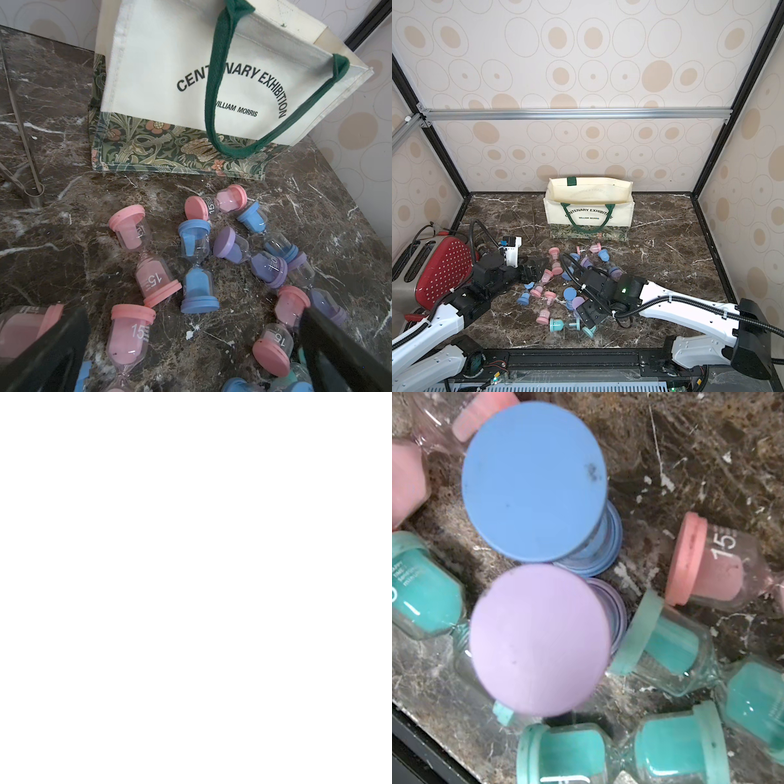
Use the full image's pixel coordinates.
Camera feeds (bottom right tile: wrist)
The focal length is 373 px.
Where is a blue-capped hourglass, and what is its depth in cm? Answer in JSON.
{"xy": [535, 480], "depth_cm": 10.8}
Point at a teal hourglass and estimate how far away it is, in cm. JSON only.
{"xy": [623, 760], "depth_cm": 18.8}
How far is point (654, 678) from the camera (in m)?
0.178
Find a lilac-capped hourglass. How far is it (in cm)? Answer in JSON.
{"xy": [540, 640], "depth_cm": 10.9}
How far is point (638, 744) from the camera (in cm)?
18.6
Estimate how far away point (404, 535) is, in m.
0.186
